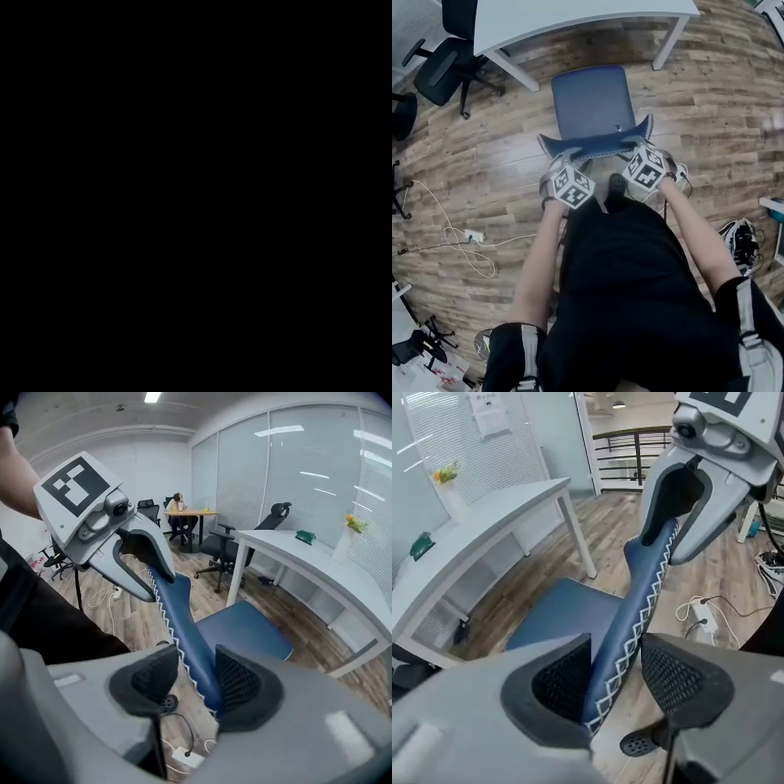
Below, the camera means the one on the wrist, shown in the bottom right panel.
What's the depth of the backrest located at 634,597 in this frame, in cm? 10.4
What's the depth of the point at 570,503 in this frame, in cm? 78.0
What's the depth of the point at 507,603 in this frame, in cm? 136.6
What's the depth of the point at 683,589 in this frame, in cm? 93.9
What's the depth of the point at 702,447 in this frame, in cm? 6.9
What's the depth of the point at 638,494 in this frame, in cm? 203.2
